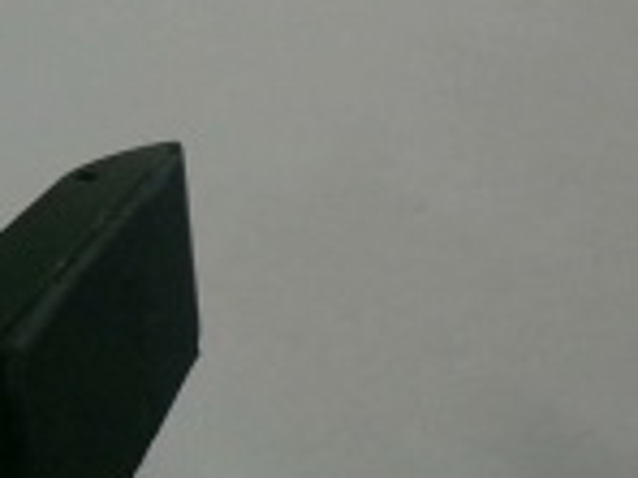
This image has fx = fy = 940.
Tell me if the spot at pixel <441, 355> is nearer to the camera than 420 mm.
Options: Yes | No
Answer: Yes
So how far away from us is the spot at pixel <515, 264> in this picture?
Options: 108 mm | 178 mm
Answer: 178 mm
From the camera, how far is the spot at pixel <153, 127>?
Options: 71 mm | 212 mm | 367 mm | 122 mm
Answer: 212 mm
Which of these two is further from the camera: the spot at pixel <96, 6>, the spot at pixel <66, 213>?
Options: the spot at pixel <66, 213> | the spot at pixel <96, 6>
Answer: the spot at pixel <96, 6>
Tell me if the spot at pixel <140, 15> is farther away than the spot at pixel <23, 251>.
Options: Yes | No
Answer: Yes
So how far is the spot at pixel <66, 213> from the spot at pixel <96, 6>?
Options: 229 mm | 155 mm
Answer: 155 mm
